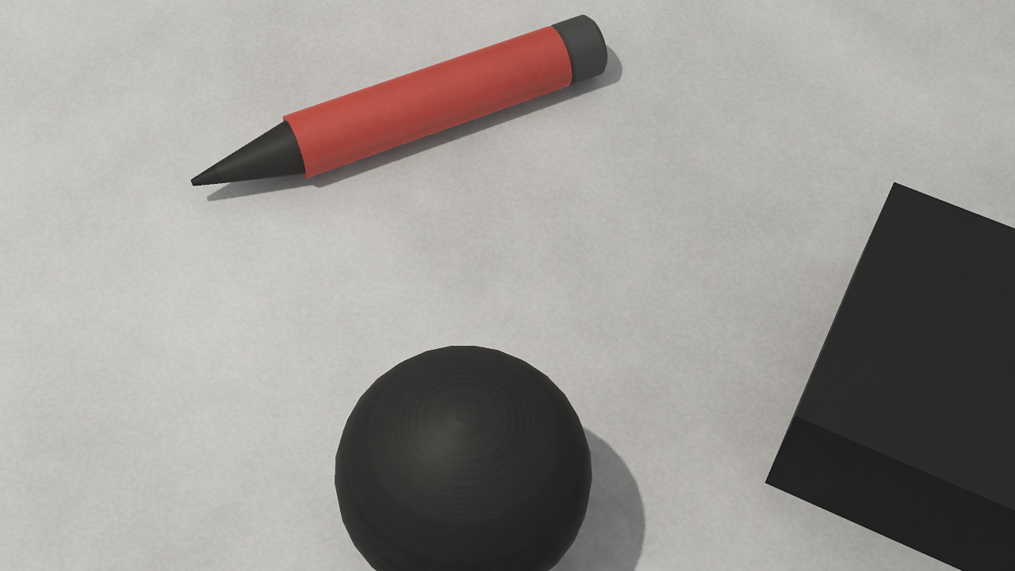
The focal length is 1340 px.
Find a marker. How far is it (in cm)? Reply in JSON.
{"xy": [419, 104], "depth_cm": 25.8}
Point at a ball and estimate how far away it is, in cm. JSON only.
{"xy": [463, 465], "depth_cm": 18.9}
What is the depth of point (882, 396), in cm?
21.1
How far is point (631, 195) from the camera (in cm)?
26.2
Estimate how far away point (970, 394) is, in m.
0.211
